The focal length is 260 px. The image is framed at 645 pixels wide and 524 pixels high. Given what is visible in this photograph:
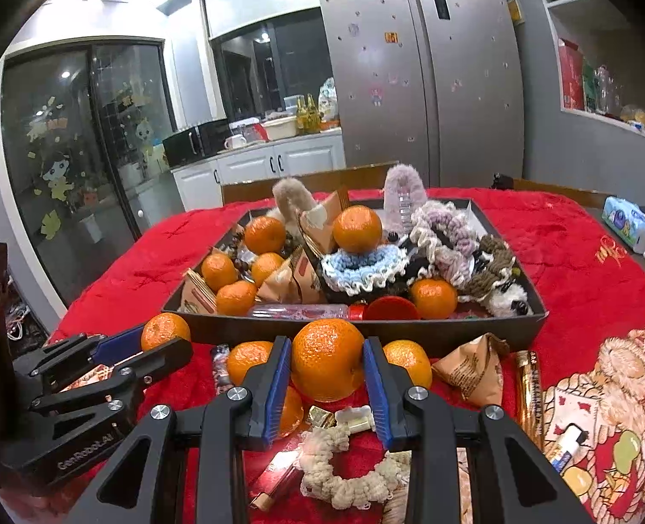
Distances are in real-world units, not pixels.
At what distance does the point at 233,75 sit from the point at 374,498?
2.424 meters

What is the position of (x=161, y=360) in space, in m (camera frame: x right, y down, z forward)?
(-0.088, 0.052, 0.115)

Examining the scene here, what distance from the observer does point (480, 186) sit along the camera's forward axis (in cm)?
105.2

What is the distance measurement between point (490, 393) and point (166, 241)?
1.732 feet

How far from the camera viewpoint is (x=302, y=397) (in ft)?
0.511

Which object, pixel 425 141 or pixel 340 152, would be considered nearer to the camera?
pixel 425 141

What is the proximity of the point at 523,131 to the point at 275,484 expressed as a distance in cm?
142.7

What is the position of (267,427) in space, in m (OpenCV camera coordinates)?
(-0.016, 0.048, 0.064)

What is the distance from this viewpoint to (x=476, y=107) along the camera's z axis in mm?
858

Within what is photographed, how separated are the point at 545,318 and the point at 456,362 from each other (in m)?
0.073

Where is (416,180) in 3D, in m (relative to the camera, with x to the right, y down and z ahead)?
(0.090, -0.080, 0.236)

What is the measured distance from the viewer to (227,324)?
0.185 metres

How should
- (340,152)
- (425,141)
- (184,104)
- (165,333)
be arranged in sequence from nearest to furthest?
(165,333) → (425,141) → (340,152) → (184,104)

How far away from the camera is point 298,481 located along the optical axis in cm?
10.8

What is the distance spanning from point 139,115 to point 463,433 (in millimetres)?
2295

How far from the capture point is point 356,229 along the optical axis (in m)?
0.196

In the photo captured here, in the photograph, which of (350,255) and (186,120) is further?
(186,120)

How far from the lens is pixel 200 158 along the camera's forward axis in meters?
1.615

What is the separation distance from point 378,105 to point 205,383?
3.788 feet

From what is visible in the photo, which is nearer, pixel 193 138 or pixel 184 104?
pixel 193 138

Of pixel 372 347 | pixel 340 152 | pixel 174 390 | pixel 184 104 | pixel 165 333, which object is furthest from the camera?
pixel 184 104

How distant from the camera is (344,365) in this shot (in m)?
0.105

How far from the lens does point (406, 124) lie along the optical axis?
99.2 centimetres
